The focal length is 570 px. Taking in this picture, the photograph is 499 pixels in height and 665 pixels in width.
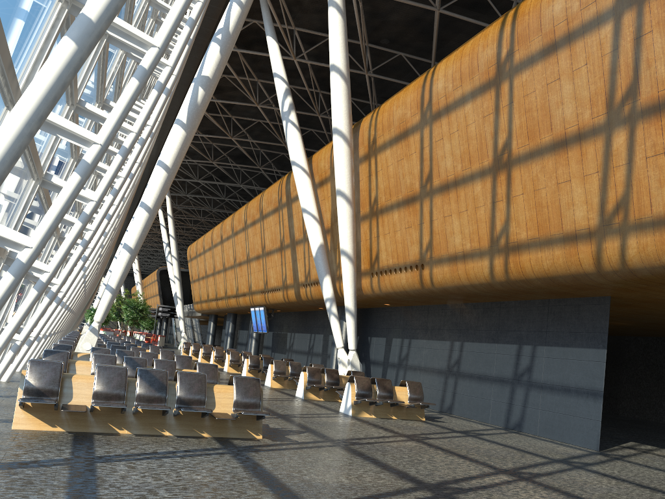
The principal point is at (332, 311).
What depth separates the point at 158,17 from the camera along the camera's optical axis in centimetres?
1333

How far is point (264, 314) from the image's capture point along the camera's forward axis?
2750 cm

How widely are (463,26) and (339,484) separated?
2814 cm

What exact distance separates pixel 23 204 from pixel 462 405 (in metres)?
11.4

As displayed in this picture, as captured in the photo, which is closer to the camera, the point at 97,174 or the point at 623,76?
the point at 623,76

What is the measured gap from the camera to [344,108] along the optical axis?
1589cm

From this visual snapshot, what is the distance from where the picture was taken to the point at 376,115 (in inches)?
611

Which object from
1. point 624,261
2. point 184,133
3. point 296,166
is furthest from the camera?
point 296,166

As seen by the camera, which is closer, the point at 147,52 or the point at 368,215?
the point at 147,52

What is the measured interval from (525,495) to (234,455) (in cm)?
344

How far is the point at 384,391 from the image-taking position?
12924 mm

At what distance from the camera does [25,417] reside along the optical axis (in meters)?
7.24

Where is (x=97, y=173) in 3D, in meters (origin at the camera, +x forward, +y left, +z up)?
(15.22, 6.26, 3.66)

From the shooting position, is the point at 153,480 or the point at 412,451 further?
the point at 412,451

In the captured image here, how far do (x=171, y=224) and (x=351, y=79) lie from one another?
19101 mm

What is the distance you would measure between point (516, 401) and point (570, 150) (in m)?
6.03

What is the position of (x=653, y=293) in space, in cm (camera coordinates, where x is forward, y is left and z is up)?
(1033, -580, 33)

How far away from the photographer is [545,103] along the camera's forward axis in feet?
32.7

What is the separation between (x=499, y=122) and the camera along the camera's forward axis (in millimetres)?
11073

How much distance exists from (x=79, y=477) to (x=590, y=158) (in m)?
8.62

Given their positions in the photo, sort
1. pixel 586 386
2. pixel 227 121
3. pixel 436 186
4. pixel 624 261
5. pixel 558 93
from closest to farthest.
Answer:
pixel 624 261, pixel 558 93, pixel 586 386, pixel 436 186, pixel 227 121

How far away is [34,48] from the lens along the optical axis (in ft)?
16.3

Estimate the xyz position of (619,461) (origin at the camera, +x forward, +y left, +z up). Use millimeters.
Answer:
(10026, -5021, -2624)
